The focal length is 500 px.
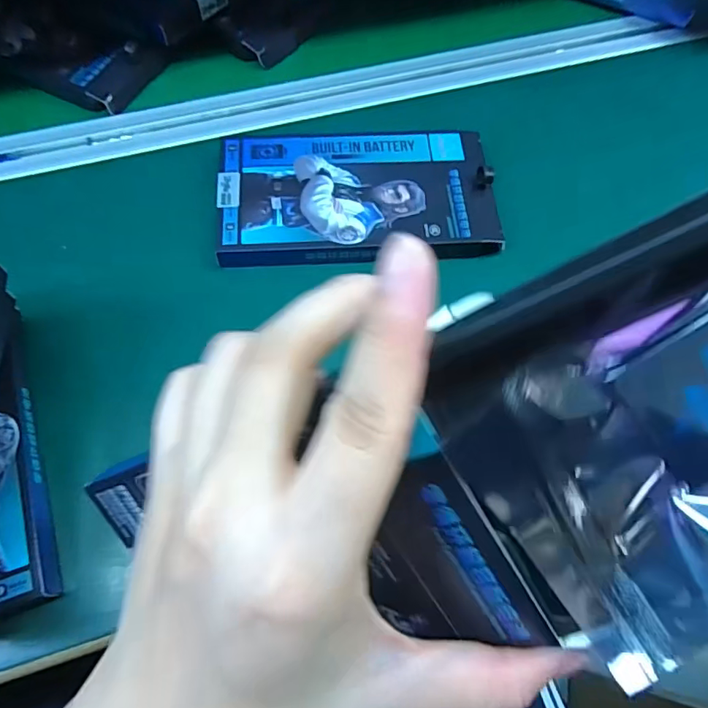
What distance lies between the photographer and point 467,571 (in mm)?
139

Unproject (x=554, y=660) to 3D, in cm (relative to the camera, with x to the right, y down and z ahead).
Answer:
(5.6, 8.6, 14.2)

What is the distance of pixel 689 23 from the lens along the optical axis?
0.432 metres

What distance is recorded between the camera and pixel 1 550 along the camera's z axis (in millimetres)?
230

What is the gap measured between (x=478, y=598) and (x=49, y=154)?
0.387m

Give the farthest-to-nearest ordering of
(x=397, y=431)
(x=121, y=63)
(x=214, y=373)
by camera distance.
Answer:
(x=121, y=63) → (x=214, y=373) → (x=397, y=431)

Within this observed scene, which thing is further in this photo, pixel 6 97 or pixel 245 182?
pixel 6 97

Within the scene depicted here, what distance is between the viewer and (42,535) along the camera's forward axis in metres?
0.238

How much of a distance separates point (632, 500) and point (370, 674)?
8.3 centimetres

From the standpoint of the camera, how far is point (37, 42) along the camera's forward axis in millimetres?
369

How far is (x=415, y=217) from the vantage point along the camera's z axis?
32.0 centimetres

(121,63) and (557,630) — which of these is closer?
(557,630)

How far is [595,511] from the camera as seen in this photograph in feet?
0.450

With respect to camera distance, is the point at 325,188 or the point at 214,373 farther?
the point at 325,188

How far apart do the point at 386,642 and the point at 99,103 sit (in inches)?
15.46

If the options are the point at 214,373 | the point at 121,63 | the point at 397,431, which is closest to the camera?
the point at 397,431

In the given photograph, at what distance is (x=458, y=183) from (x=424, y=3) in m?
0.235

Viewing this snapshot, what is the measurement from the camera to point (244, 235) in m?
0.306

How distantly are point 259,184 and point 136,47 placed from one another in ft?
0.518

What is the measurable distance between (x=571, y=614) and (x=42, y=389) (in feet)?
0.963

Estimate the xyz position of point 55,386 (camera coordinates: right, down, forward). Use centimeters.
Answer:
(-18.2, 2.0, 29.7)

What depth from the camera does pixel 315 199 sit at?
32.1 centimetres

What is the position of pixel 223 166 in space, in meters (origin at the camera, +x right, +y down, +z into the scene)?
(-0.086, -0.124, 0.328)
